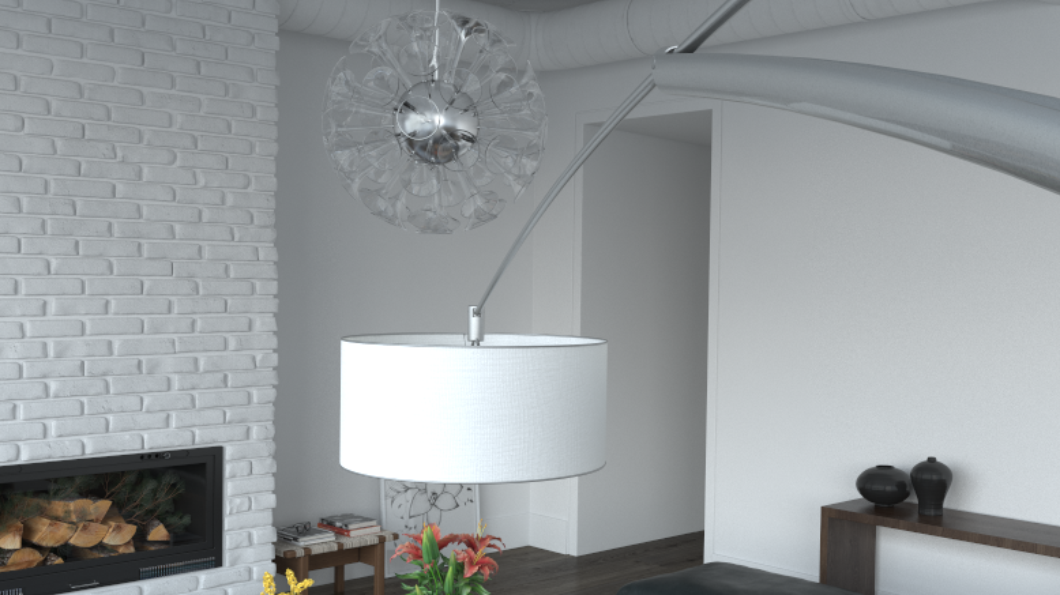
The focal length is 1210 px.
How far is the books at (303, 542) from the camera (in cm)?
563.7
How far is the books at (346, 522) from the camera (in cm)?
584.2
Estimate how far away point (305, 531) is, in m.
5.623
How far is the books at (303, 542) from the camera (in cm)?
562.7
